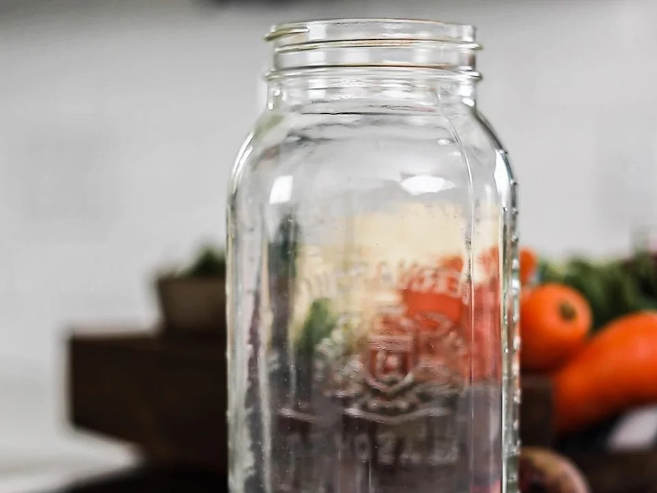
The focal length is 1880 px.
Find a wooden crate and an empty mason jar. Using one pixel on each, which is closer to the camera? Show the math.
Wooden crate: pixel (151, 394), depth ≈ 102.4 cm
Empty mason jar: pixel (372, 339), depth ≈ 70.9 cm
Comparison: 70.9 < 102.4
Closer: empty mason jar
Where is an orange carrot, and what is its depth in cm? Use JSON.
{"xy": [626, 370], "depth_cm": 91.2}
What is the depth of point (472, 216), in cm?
70.9
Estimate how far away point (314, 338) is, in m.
0.71
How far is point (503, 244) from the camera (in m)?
0.71
